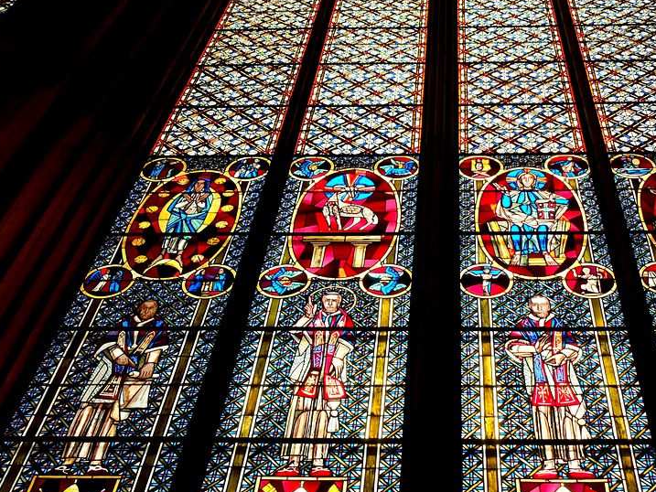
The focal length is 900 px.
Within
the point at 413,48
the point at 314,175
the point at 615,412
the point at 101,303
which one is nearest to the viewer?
the point at 615,412

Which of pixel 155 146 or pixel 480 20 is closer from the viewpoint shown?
pixel 155 146

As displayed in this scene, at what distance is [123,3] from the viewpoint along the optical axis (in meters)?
6.20

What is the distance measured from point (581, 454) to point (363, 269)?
161cm

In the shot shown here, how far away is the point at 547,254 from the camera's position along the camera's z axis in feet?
15.5

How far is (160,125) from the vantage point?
246 inches

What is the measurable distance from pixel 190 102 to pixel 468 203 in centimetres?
238

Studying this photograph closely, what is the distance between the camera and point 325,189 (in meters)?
5.49

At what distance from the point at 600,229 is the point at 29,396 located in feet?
9.87

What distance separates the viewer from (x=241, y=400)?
408 cm

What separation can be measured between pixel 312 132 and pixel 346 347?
7.22ft

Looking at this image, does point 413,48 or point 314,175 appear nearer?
point 314,175

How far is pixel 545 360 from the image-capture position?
405 centimetres

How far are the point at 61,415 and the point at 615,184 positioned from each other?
10.7 ft

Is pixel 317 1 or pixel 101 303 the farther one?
pixel 317 1

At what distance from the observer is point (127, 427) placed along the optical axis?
401cm

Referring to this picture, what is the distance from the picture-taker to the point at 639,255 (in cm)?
467

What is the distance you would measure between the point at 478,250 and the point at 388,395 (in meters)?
1.15

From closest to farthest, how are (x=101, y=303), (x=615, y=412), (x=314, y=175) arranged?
(x=615, y=412) → (x=101, y=303) → (x=314, y=175)

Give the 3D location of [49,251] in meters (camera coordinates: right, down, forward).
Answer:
(-1.40, 0.02, 4.77)

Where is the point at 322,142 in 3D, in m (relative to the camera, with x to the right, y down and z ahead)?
(-0.03, -0.68, 5.97)

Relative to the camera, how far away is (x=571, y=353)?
4.09 metres

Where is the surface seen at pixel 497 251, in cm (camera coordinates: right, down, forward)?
(90, 3, 476)
